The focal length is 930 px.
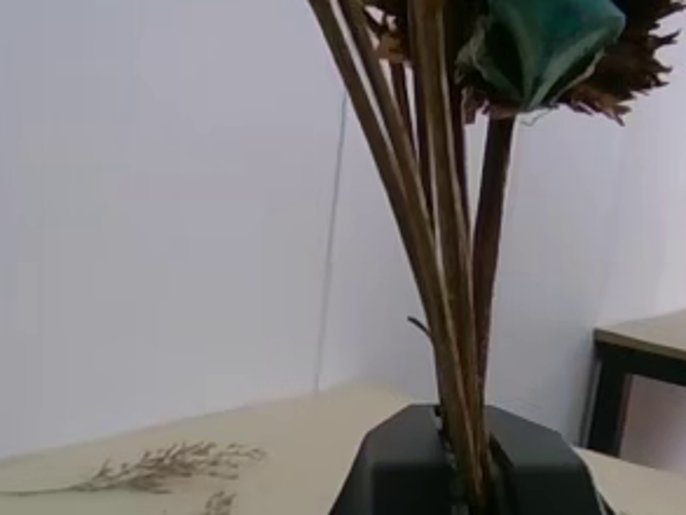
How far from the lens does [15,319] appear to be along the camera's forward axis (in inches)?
26.48

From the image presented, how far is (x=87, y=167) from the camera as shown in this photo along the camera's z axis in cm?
70.9

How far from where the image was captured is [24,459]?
0.681 meters

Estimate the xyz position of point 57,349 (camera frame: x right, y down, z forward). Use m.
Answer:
(-0.218, 0.072, 0.707)

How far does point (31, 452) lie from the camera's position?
2.287ft

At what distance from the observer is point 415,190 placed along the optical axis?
8.6 centimetres

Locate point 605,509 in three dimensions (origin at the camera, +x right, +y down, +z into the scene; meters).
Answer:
(0.021, 0.020, 0.072)

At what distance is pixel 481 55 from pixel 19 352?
0.646m

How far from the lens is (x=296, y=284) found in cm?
94.0

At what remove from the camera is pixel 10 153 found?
0.655 metres

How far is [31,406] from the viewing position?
0.693 metres

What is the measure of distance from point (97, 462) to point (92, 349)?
0.092m

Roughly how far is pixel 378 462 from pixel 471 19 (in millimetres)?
46

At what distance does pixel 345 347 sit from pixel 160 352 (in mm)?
285

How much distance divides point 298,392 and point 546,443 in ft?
2.966

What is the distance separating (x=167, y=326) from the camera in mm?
796

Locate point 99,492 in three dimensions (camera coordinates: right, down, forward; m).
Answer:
(-0.170, 0.164, 0.633)
